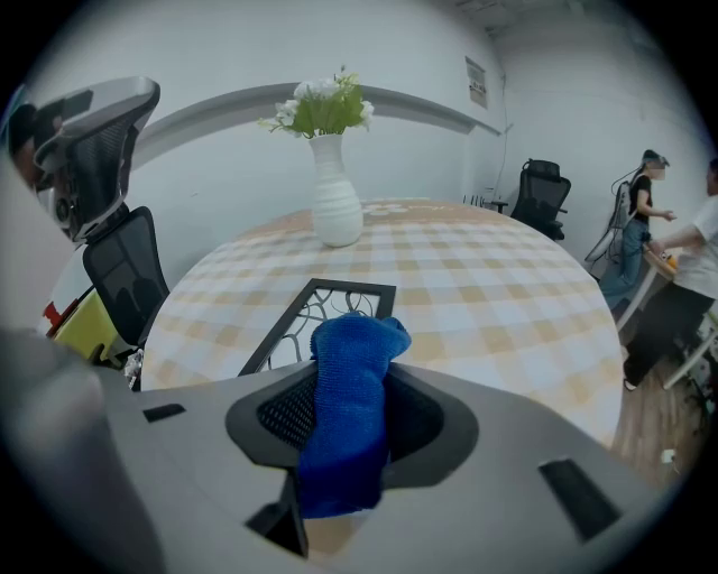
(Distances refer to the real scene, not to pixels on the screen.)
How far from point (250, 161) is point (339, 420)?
4.128 ft

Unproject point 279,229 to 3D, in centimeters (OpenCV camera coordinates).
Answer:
(-24.6, -16.6, 49.9)

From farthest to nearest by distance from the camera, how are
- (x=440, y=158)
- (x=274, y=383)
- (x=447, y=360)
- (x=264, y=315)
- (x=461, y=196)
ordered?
(x=461, y=196) → (x=440, y=158) → (x=264, y=315) → (x=447, y=360) → (x=274, y=383)

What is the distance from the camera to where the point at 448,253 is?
0.854 ft

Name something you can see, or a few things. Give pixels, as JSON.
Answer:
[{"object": "blue cloth", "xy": [348, 426]}]

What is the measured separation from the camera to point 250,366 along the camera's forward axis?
123 mm

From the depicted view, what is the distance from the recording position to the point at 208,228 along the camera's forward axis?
851 mm

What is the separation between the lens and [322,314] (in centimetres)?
17.3

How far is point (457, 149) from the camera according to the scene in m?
1.37

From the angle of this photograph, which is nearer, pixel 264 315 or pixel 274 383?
pixel 274 383

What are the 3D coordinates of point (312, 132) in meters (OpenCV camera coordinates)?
(-0.072, -0.240, 0.216)

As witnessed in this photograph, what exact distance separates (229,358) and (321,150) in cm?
31.2

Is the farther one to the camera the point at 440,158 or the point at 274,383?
the point at 440,158

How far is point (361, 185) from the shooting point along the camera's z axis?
120.1cm

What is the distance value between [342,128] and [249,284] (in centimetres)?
29.3

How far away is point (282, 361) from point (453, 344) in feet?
0.49

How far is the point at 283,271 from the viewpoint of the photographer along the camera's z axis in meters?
0.27

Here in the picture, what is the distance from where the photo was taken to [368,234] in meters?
0.36
